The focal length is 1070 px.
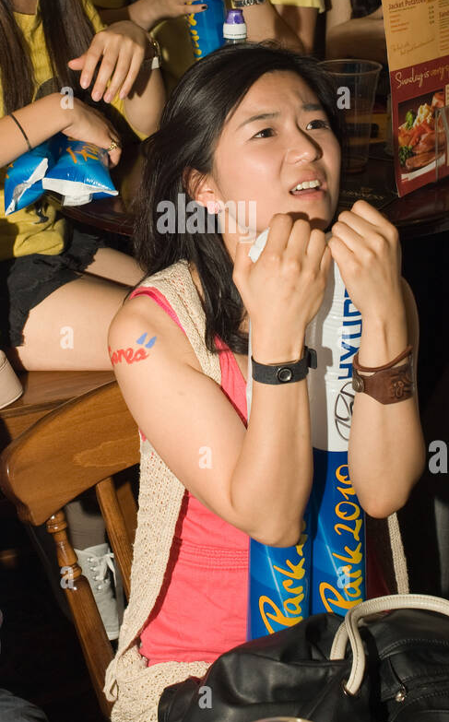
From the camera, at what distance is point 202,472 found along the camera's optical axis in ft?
4.55

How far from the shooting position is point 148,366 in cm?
141

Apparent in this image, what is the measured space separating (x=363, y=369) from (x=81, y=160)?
912mm

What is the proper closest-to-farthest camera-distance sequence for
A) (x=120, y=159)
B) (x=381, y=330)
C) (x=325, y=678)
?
1. (x=325, y=678)
2. (x=381, y=330)
3. (x=120, y=159)

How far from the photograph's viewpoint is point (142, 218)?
1.62 metres

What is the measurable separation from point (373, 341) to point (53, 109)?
0.96m

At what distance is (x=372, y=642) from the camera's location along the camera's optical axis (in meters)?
1.21

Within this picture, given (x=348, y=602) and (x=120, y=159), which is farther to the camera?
(x=120, y=159)

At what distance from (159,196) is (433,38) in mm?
758

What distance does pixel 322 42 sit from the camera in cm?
319

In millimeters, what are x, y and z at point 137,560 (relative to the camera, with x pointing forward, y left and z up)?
(1459, 116, -264)

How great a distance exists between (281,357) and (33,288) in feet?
3.12

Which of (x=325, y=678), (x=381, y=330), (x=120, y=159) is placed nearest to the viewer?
(x=325, y=678)

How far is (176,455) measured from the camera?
4.58 feet

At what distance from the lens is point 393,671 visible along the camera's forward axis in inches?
46.4

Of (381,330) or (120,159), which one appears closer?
(381,330)

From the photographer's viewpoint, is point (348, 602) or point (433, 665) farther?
point (348, 602)

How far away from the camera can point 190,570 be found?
1.50m

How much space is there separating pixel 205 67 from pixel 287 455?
599 millimetres

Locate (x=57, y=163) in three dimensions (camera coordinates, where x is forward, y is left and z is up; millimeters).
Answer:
(2066, 327, 386)

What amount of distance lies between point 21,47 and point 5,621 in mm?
1273

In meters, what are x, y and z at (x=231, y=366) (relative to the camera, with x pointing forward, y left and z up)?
(1.47, -0.01, -0.01)

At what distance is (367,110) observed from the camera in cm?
213
